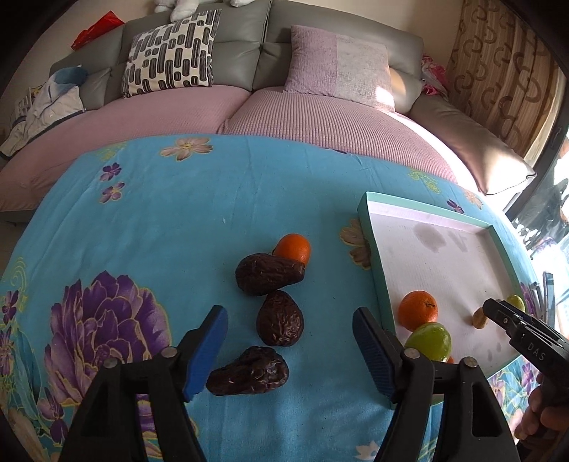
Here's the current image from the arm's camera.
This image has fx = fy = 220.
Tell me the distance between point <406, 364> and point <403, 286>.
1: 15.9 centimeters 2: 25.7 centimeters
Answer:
1
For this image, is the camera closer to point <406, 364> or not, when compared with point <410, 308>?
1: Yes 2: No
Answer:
1
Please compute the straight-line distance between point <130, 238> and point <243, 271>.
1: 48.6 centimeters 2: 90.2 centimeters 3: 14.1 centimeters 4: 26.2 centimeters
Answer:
3
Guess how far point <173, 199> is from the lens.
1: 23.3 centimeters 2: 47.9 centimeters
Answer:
1
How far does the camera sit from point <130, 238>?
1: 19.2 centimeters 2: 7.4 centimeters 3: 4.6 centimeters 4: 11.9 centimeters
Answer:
1
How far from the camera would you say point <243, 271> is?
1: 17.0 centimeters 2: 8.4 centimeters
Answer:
1
